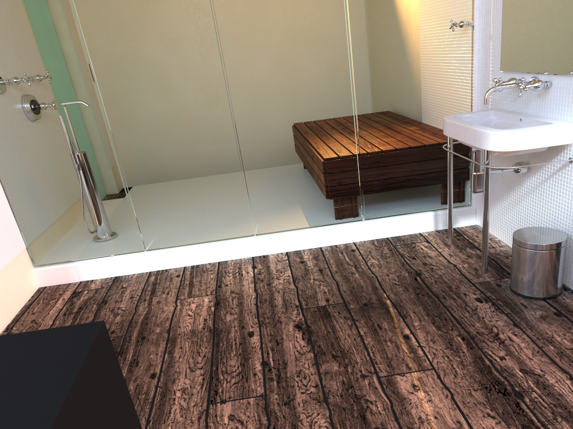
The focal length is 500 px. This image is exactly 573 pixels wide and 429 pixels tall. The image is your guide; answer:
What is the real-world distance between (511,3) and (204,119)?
164 cm

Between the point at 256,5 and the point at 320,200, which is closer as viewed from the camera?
the point at 256,5

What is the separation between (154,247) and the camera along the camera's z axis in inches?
119

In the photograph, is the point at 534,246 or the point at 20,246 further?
the point at 20,246

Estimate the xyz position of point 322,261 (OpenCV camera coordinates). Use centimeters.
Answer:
(21, 16, 289)

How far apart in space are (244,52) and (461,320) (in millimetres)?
1746

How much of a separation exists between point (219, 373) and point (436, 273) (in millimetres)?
1252

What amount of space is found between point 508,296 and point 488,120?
941mm

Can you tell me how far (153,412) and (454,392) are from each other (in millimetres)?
1089

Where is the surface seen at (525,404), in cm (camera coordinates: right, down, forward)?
(80, 57, 165)

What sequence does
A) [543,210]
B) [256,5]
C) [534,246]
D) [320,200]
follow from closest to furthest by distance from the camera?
1. [534,246]
2. [543,210]
3. [256,5]
4. [320,200]

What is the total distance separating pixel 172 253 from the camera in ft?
9.92

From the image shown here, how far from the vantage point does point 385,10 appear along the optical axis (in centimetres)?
266

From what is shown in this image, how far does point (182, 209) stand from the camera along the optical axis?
2944 mm

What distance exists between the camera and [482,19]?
8.77 feet

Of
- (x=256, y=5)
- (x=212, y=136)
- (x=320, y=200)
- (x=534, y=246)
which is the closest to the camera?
(x=534, y=246)

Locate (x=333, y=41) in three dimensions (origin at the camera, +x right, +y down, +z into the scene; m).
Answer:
(0.25, -1.04, 2.68)

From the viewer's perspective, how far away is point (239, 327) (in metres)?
2.31

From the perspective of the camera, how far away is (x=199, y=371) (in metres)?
2.04

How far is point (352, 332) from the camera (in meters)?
2.17

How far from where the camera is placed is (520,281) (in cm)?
224

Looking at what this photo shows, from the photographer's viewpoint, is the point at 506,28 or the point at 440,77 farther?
the point at 440,77

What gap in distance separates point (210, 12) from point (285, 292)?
4.96 ft
